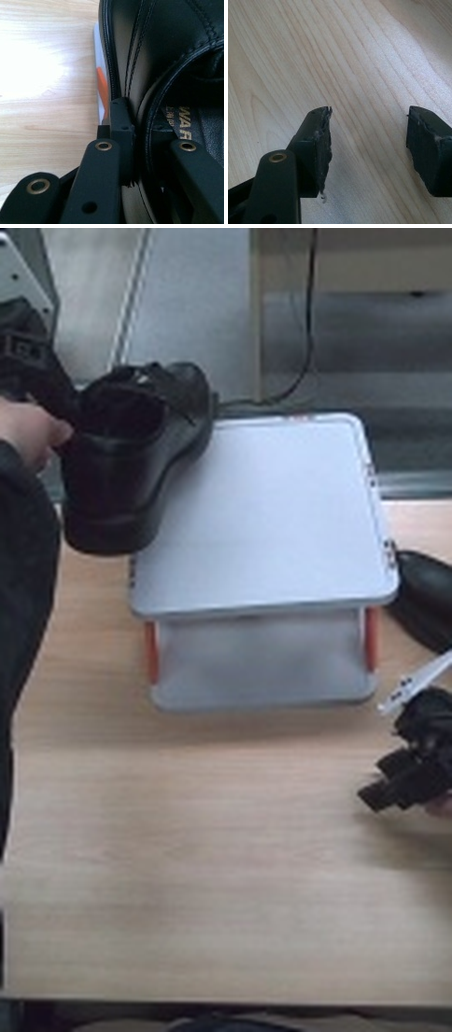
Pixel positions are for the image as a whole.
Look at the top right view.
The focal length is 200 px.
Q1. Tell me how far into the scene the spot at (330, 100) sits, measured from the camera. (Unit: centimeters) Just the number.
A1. 13.2

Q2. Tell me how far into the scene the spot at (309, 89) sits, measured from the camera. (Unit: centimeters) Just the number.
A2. 13.8

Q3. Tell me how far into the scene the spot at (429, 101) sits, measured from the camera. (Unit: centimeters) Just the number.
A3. 11.3

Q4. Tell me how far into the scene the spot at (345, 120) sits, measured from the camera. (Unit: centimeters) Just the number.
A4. 12.7

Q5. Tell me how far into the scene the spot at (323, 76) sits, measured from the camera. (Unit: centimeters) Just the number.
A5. 13.7

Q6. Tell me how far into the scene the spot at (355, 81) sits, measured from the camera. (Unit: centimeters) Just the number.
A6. 12.9

